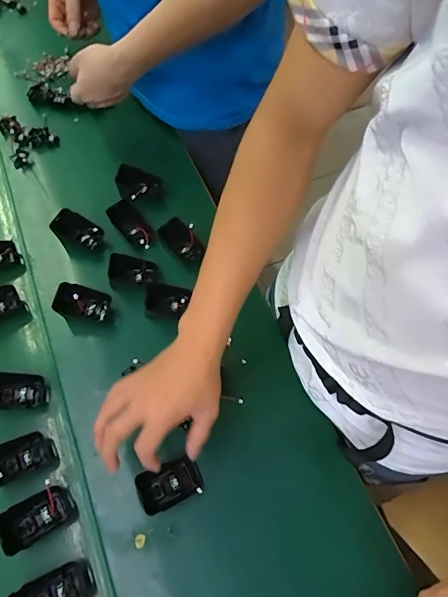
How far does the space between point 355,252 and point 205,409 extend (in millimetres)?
208

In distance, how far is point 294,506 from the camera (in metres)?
0.499

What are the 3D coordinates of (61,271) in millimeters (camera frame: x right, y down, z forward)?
(-240, -40, 586)

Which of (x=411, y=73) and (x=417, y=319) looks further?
(x=417, y=319)

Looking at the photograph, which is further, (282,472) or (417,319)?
(282,472)

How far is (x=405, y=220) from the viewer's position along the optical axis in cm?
25.2

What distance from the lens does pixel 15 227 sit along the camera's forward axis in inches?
24.19

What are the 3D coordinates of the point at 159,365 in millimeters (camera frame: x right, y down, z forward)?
(-64, 66, 391)

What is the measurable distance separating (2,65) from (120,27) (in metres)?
0.371

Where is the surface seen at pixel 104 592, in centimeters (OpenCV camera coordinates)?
(-12.6, 30.9, 41.2)

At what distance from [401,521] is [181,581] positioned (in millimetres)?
267

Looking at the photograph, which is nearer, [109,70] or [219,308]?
[219,308]

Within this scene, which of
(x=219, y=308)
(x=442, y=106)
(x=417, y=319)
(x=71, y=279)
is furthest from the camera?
(x=71, y=279)

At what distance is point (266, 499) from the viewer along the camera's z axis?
495 mm

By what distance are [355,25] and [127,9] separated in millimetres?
425

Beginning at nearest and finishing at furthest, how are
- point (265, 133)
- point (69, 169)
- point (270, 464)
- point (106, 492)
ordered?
point (265, 133) < point (106, 492) < point (270, 464) < point (69, 169)

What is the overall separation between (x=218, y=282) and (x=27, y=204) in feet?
1.276

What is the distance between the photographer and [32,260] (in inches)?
22.83

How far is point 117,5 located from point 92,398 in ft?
1.723

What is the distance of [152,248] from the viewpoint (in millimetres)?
585

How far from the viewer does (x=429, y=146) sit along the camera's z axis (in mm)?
230

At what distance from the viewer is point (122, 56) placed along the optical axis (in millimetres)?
531

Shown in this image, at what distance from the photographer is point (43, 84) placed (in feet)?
2.420
